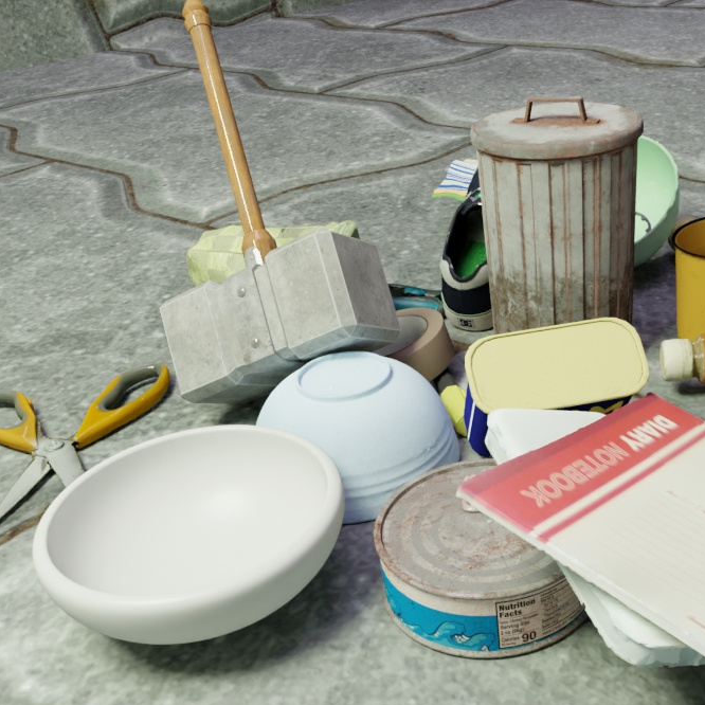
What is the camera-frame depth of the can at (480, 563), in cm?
56.7
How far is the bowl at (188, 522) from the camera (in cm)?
57.6
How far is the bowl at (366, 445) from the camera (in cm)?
68.4
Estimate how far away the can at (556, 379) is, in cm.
66.2
